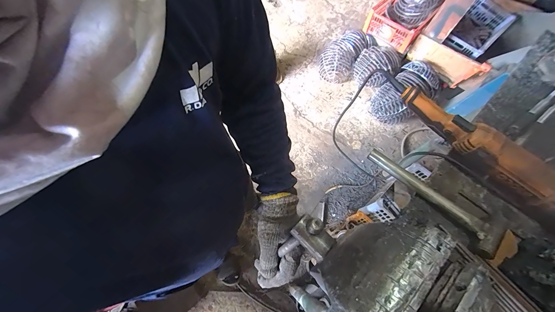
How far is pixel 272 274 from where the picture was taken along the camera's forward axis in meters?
0.389

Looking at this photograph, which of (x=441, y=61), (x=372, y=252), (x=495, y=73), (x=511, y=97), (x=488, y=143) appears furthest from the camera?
(x=441, y=61)

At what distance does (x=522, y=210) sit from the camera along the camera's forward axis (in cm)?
42.8

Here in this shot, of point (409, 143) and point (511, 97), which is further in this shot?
point (409, 143)

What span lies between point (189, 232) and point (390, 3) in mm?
1866

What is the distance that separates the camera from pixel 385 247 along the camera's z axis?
21.2 cm

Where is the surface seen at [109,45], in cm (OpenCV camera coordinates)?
(-9.0, -5.9, 12.9)

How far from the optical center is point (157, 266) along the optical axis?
0.850ft

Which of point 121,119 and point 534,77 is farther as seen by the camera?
point 534,77

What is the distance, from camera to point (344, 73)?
1635 millimetres

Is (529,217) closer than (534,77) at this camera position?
Yes

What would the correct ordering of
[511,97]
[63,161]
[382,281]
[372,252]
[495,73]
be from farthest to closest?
[495,73]
[511,97]
[372,252]
[382,281]
[63,161]

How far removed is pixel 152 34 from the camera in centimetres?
14.6

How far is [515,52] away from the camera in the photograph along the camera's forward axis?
4.138ft

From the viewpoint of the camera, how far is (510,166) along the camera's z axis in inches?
15.62

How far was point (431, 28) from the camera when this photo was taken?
139.8 centimetres

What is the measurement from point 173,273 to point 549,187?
565mm

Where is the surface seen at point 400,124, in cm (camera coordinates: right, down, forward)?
(77.7, -20.0, 151.7)

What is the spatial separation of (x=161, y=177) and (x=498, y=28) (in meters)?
2.095

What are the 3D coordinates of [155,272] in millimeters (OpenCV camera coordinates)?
(-132, 127, 260)

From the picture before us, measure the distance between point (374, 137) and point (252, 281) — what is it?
3.469 feet

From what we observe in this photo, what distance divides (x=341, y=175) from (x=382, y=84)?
643 mm

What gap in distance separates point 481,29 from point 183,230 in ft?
7.052
